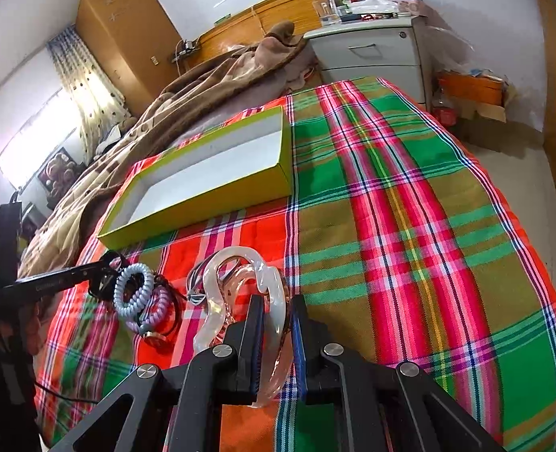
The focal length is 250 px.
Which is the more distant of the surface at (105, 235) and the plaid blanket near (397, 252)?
The surface at (105, 235).
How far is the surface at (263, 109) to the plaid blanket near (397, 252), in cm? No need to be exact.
35 cm.
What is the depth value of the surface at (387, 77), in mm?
673 mm.
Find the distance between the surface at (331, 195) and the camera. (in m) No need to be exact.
0.20 m.
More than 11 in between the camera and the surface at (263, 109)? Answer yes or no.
Yes.
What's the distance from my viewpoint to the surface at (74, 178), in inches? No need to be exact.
62 in.
